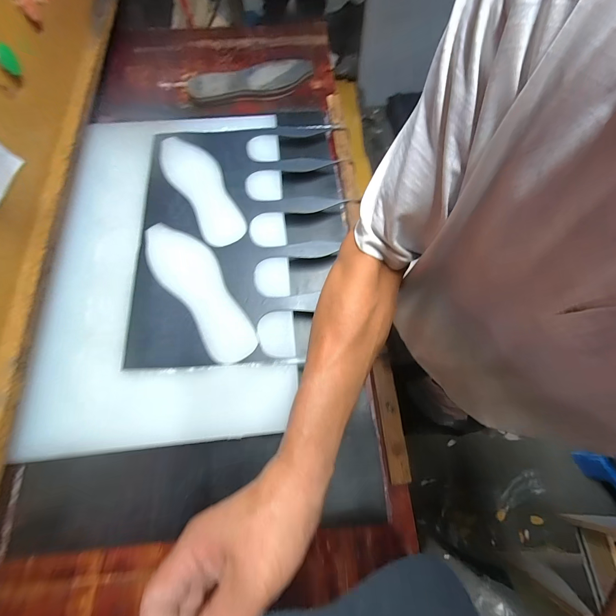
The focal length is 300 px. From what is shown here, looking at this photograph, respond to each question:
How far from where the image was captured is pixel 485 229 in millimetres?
229

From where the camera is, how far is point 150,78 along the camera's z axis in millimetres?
816

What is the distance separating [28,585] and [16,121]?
0.70m

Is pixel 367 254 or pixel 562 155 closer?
pixel 562 155

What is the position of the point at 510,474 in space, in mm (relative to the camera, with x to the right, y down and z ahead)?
(839, 689, 1223)

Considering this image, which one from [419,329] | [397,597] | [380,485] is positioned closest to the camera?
[397,597]

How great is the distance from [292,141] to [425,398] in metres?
0.63

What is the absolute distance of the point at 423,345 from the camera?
423mm

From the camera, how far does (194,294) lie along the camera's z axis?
1.724ft

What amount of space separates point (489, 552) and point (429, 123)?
1.48 meters

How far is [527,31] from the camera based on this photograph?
0.501 feet

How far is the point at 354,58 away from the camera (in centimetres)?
187.2

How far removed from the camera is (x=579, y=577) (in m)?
0.85

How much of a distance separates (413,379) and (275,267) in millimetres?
335

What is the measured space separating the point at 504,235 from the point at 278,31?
108.2cm

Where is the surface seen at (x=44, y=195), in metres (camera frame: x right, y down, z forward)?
(-0.469, -0.200, 0.526)

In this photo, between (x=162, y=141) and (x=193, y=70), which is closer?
(x=162, y=141)

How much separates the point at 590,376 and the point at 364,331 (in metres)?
0.18

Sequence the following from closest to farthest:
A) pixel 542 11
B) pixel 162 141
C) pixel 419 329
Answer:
pixel 542 11, pixel 419 329, pixel 162 141

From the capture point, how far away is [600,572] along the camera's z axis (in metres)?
0.63

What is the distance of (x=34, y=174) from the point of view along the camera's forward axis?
51.8 centimetres

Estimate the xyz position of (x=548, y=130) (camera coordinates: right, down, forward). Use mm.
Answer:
(137, -101, 168)
